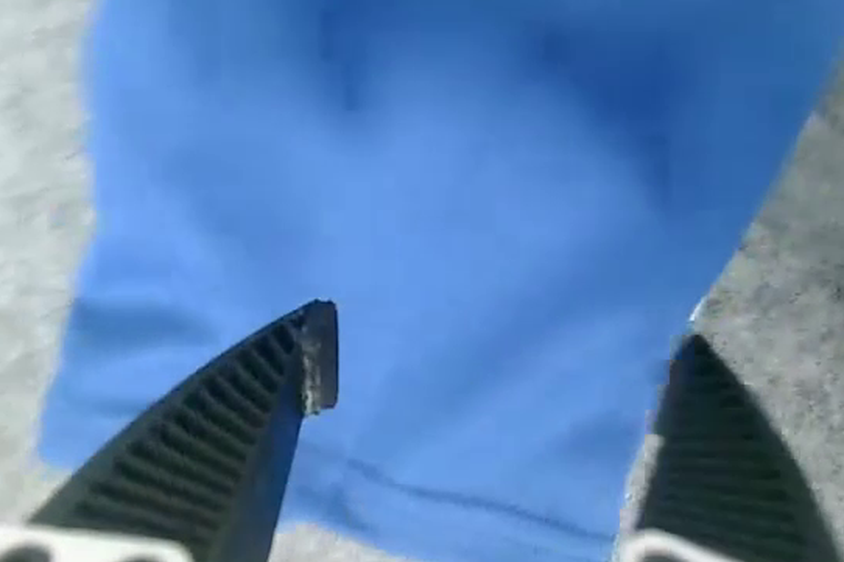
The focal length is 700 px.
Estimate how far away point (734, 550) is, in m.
0.077
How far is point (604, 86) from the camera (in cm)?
16.3
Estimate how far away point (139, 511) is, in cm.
8.2
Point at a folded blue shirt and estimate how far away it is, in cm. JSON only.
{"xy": [464, 117], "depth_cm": 17.1}
